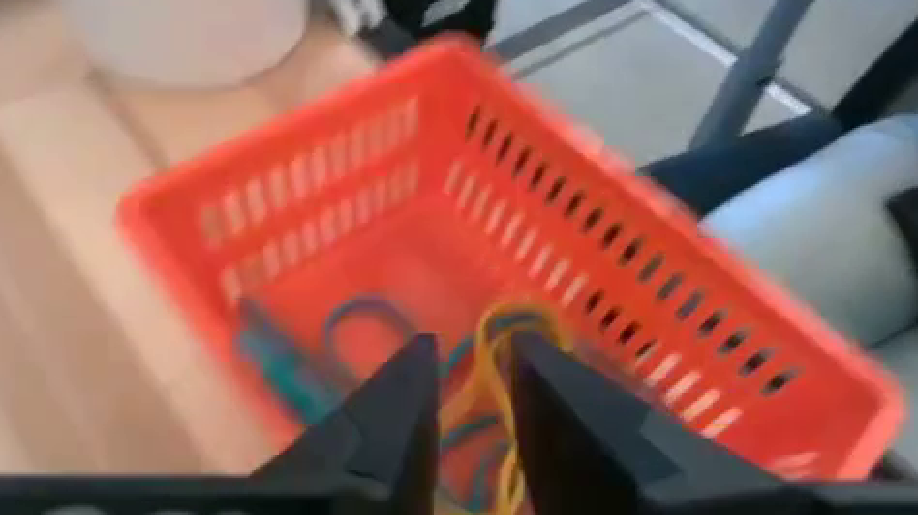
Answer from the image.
### The bin at 651,287: still ahead of the fingertips after they advance 5.6in in the direction they face? (Y/N)
N.

### How far left or right should I steer the arm to line up with the bin at 651,287? Tell me briefly.
Measured sideways from the fingers, the position of the bin at 651,287 is 2.1in right.

